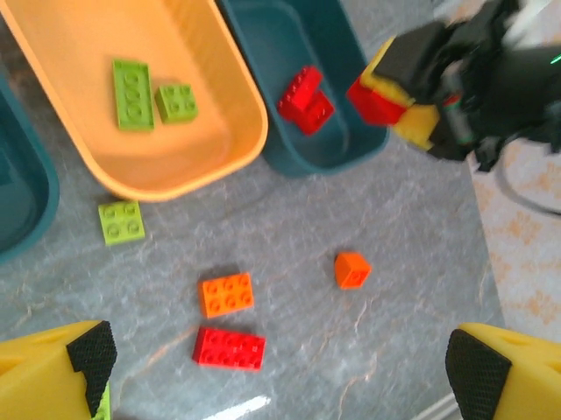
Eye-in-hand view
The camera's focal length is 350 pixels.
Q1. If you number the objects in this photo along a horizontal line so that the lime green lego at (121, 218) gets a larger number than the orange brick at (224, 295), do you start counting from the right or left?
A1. right

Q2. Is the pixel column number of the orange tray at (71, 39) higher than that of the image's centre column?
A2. no

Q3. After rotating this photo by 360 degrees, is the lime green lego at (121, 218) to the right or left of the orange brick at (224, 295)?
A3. left

